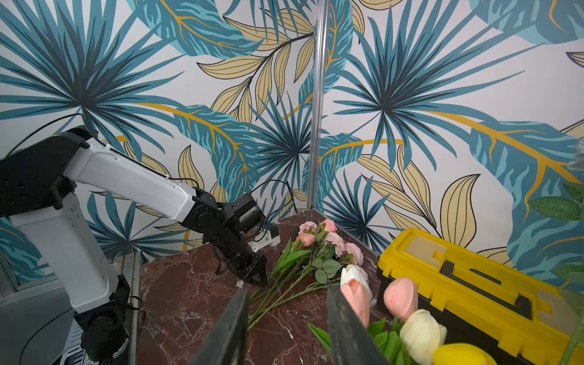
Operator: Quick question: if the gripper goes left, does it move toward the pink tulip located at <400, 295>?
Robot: no
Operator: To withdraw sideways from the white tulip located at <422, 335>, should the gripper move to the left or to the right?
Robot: left
